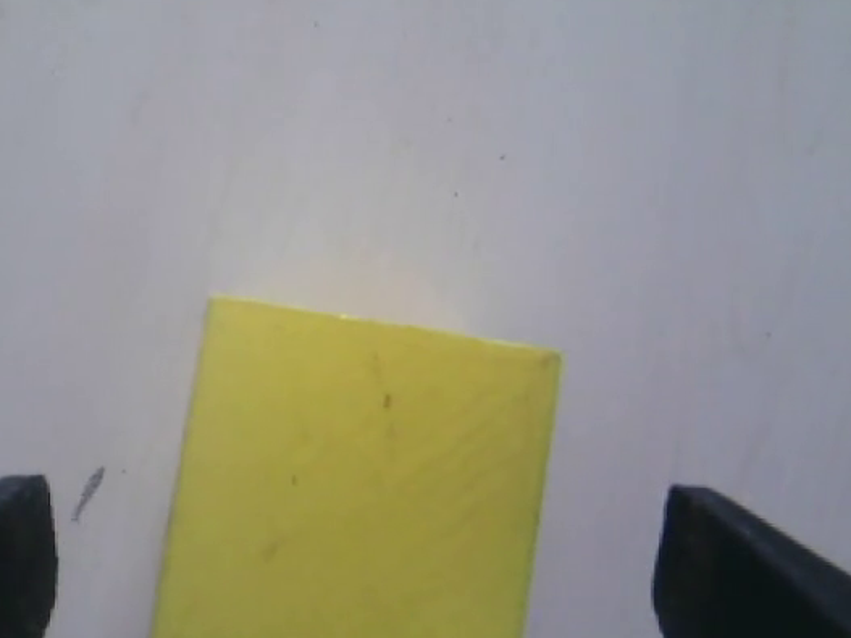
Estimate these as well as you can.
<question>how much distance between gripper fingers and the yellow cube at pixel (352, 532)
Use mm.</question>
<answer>6 mm</answer>
